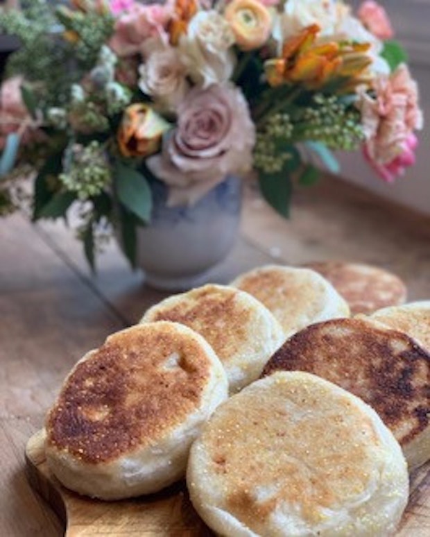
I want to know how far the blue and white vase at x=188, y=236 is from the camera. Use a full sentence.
The camera is separated from the blue and white vase at x=188, y=236 by 1120 mm.

